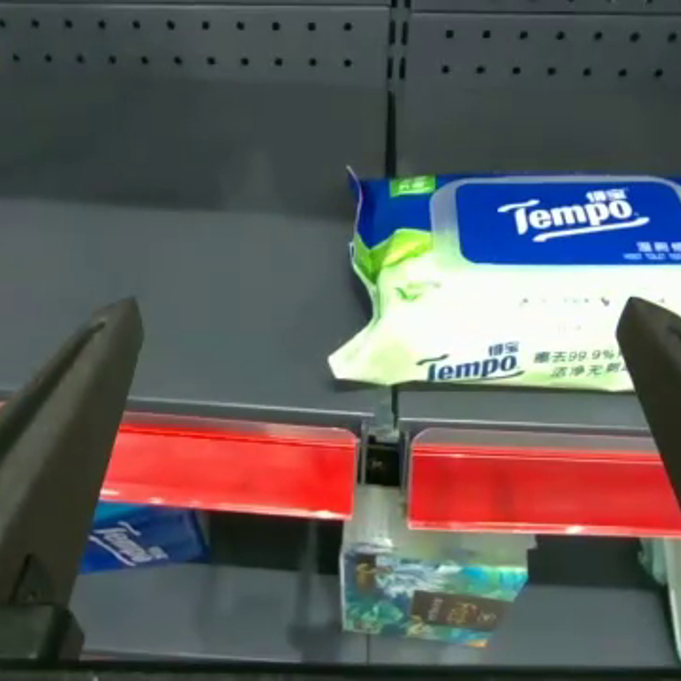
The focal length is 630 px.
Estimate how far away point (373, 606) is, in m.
0.523
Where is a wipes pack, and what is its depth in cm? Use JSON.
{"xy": [506, 261], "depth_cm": 25.0}
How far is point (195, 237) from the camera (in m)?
0.339
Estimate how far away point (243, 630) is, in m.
0.599
